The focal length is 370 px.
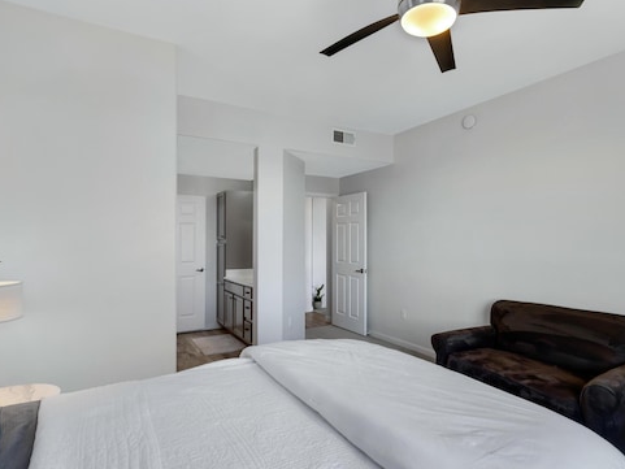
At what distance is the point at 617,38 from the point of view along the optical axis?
245 centimetres

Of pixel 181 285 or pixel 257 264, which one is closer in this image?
pixel 257 264

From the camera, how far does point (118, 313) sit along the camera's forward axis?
252cm

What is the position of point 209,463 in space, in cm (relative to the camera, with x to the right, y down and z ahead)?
(-29, 66, 107)

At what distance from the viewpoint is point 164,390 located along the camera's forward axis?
1.61 m

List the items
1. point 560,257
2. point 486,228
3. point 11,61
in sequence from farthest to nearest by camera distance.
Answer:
point 486,228 > point 560,257 > point 11,61

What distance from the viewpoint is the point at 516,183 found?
331 cm

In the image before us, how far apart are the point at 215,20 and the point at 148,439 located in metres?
2.32

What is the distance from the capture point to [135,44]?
2.64 m

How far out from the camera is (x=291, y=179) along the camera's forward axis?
4.29 meters

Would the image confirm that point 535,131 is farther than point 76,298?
Yes

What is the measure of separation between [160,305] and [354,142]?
290 centimetres

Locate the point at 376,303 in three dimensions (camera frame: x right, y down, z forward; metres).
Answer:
(0.89, 0.95, 5.05)

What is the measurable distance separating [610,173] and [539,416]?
7.63 ft

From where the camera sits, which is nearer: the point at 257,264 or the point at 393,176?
the point at 257,264

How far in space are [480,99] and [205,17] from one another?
2553 millimetres

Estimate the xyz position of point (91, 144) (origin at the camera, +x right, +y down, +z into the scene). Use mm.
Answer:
(-1392, -564, 2494)

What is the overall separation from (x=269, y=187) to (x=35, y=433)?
118 inches

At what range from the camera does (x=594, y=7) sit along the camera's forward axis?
2.12m

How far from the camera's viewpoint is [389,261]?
482 cm

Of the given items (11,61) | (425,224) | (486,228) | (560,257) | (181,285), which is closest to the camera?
(11,61)

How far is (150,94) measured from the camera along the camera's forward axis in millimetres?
2666

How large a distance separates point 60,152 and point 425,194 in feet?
11.2
